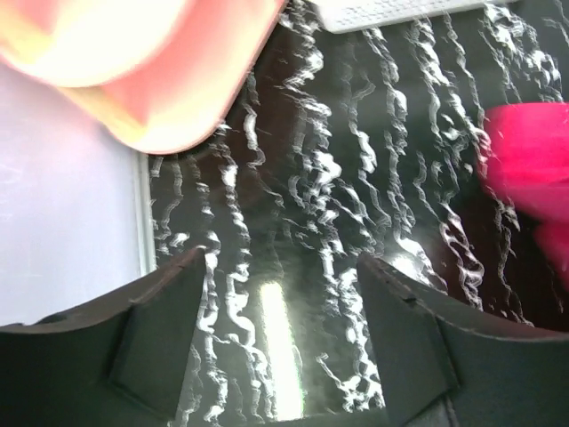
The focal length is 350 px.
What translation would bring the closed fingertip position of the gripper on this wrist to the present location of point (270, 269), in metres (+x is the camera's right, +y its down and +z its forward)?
(-0.017, 0.046, 0.276)

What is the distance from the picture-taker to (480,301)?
40.2 centimetres

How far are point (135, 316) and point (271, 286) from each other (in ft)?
1.130

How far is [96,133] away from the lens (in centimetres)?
41.5

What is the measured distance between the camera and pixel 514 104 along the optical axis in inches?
17.16

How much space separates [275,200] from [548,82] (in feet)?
1.249

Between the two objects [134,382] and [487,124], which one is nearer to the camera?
[134,382]

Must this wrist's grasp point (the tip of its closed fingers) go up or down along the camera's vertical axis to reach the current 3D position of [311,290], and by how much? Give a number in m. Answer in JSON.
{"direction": "down", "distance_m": 0.069}

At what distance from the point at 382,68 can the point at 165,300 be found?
0.448 m

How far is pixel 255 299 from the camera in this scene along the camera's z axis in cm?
42.1

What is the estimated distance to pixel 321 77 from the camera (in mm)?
462

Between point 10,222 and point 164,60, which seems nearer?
point 10,222

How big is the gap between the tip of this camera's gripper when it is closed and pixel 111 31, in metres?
0.250

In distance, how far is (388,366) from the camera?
113 millimetres

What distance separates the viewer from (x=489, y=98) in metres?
0.440

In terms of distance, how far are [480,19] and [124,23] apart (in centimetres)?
44.5

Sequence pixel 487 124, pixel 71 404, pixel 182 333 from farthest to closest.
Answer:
pixel 487 124, pixel 182 333, pixel 71 404

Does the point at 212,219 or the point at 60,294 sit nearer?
the point at 60,294

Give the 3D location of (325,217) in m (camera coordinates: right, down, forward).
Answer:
(0.050, 0.001, 0.431)

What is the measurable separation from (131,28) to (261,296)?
30.3 cm

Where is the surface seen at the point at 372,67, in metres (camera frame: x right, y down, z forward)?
(0.115, -0.199, 0.459)

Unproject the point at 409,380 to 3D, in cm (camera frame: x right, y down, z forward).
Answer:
(3.4, 4.5, 9.4)

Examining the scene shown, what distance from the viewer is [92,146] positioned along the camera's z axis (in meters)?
0.407

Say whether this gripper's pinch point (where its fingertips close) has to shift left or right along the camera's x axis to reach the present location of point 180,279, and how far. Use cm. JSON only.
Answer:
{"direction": "left", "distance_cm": 3.4}

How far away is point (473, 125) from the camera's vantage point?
43.6 centimetres

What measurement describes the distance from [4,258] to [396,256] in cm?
38.7

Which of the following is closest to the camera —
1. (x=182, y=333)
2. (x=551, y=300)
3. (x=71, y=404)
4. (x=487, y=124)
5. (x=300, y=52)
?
(x=71, y=404)
